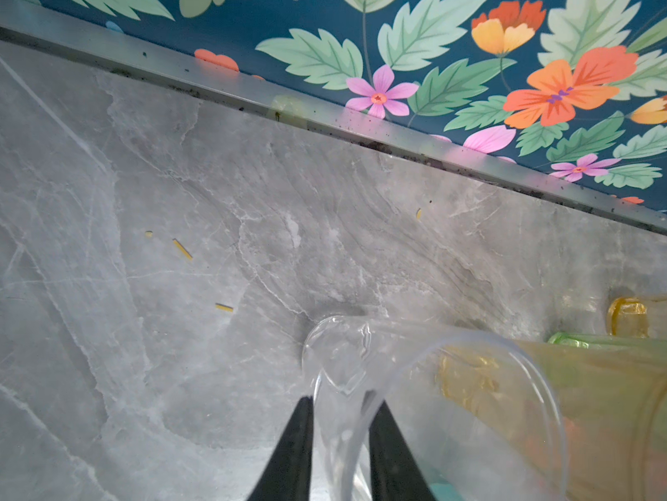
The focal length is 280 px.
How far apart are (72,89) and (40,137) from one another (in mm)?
35

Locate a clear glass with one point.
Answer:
(392,369)

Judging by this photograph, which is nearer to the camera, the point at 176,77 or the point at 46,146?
the point at 46,146

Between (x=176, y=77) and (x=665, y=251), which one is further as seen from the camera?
(x=665, y=251)

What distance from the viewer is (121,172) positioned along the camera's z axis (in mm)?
190

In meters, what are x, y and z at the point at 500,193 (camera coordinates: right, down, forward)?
(0.168, -0.054, 0.276)

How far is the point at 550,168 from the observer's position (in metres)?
0.310

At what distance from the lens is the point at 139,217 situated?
191 mm

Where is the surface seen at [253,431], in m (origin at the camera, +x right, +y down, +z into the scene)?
(-0.056, 0.119, 0.199)

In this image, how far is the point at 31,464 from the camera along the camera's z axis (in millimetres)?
166

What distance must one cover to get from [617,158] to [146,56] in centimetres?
43.5

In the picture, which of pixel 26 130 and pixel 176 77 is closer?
pixel 26 130

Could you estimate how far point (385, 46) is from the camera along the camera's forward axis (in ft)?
0.633

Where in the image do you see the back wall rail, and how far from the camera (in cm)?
(349, 121), 25.6 cm

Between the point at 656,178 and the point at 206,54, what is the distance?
46.8cm

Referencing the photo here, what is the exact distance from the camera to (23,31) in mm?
195

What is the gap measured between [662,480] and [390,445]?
12.3cm

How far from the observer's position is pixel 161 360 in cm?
18.7

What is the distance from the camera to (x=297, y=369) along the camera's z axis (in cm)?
21.0
